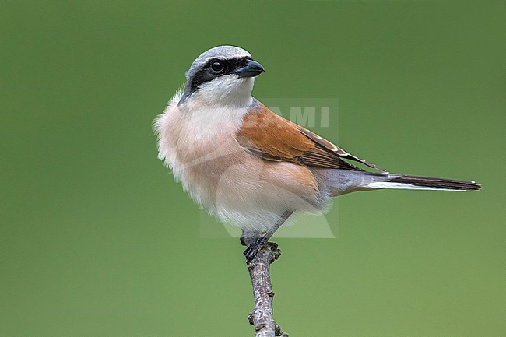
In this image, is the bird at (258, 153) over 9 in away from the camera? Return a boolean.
true
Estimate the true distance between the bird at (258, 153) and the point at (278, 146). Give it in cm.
about 1.1 cm
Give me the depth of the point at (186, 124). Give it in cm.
about 45.8 cm
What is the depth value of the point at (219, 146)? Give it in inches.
about 18.1 in
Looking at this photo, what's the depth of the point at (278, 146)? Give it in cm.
about 47.6 cm
